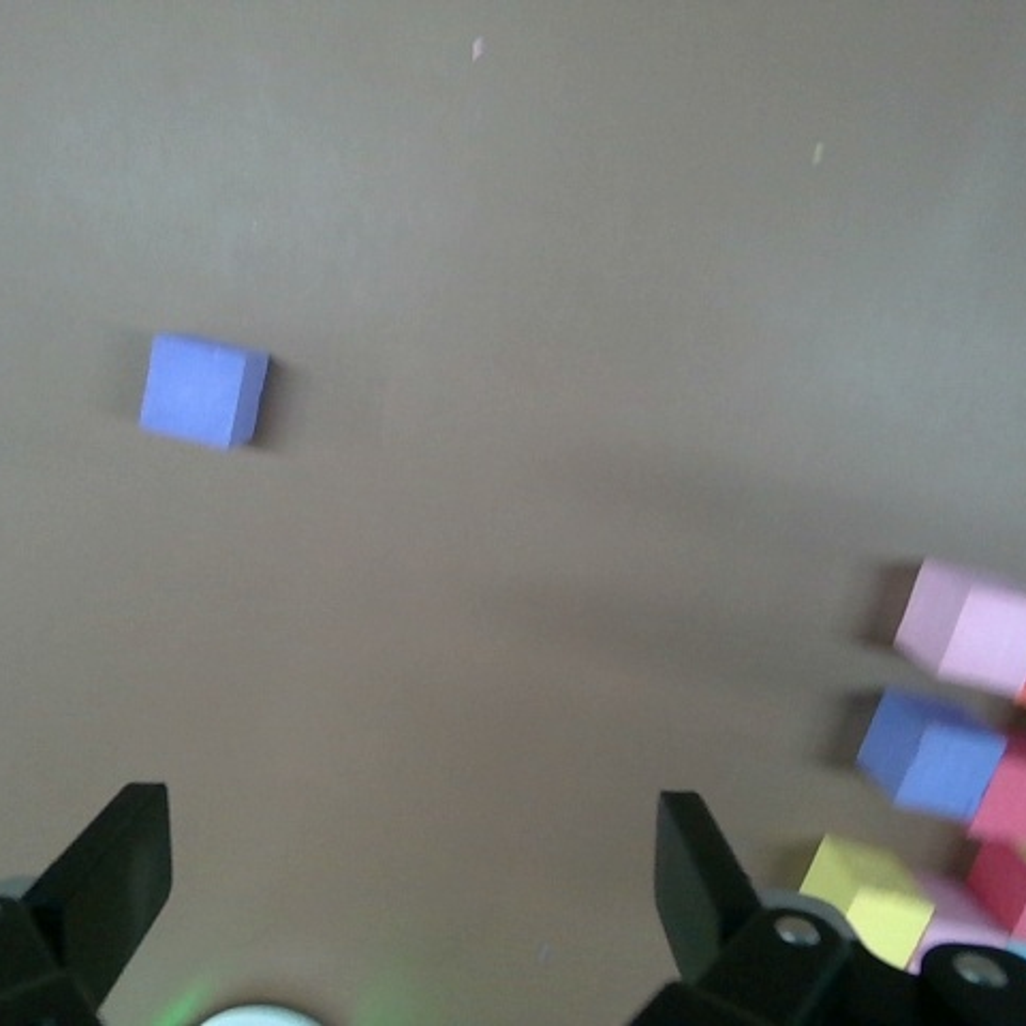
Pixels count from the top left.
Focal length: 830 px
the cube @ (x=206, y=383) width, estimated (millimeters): 68
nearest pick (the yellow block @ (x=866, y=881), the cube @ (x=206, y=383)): cube
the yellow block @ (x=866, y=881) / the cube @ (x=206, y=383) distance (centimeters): 57.5
